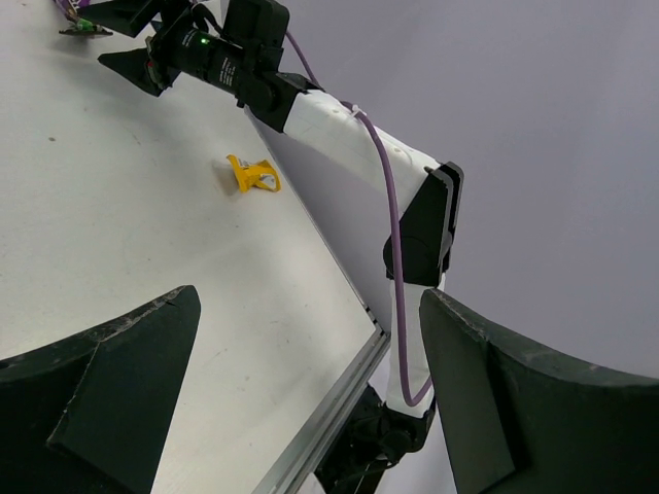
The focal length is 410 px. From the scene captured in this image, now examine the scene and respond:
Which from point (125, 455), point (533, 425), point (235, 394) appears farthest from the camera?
point (235, 394)

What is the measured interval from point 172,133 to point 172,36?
0.17 metres

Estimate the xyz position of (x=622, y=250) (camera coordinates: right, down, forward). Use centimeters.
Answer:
(46.0, -0.1, 61.1)

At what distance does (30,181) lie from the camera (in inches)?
17.02

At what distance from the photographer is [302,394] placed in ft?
1.95

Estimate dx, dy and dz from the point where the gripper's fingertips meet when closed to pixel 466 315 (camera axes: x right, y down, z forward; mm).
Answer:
(45, 1, -39)

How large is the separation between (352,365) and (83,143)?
0.53 m

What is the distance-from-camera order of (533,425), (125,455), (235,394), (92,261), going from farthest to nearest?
(235,394)
(92,261)
(125,455)
(533,425)

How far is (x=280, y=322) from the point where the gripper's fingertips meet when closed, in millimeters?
488

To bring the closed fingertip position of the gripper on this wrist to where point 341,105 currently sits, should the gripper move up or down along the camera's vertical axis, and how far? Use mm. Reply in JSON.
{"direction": "up", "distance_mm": 187}

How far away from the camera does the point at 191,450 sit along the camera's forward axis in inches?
17.37

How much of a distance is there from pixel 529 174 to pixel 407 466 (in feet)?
1.76

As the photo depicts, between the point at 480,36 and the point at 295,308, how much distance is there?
51.5 centimetres

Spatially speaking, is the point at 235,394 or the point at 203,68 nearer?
the point at 203,68

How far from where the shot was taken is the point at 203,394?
1.575ft

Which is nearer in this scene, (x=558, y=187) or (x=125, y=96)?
(x=125, y=96)

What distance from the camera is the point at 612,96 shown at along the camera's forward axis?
0.56 metres

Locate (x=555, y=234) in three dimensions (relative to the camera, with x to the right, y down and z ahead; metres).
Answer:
(0.379, -0.027, 0.651)

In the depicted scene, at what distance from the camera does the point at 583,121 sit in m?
0.58

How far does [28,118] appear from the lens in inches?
18.10

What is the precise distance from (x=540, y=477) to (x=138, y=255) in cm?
49.8

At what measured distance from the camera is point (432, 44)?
65.2cm

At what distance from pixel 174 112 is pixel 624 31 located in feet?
2.14

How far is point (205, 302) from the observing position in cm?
53.7

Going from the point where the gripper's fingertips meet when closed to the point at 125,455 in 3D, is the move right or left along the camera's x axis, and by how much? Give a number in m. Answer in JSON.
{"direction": "left", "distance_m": 0.042}

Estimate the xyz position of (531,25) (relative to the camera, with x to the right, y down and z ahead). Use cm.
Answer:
(30.5, -32.8, 58.0)

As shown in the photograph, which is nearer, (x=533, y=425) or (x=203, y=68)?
(x=533, y=425)
